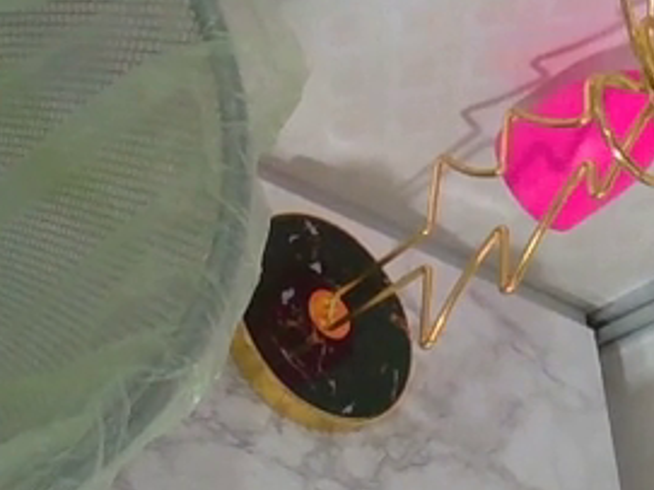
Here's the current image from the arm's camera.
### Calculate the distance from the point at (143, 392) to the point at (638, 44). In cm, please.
34.2 centimetres

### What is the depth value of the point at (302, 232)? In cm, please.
66.1 centimetres

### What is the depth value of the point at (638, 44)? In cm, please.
45.9 centimetres

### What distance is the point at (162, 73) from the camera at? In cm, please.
27.7 centimetres

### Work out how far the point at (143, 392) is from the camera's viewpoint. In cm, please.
19.9 centimetres

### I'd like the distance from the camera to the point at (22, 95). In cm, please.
31.9 centimetres

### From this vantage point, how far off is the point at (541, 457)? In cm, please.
75.4 centimetres

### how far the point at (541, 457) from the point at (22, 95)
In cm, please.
56.0 centimetres

